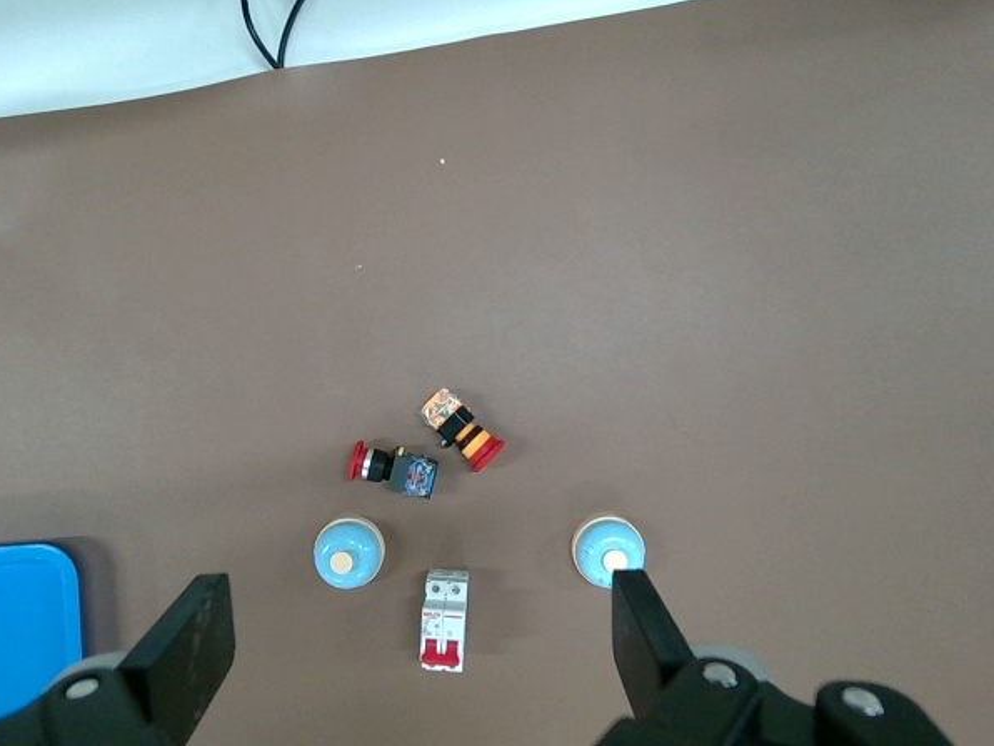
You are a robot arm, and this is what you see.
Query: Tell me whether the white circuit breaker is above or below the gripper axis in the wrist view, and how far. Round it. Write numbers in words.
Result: Eight inches down.
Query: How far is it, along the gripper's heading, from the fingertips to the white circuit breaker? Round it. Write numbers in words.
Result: Fifteen inches.
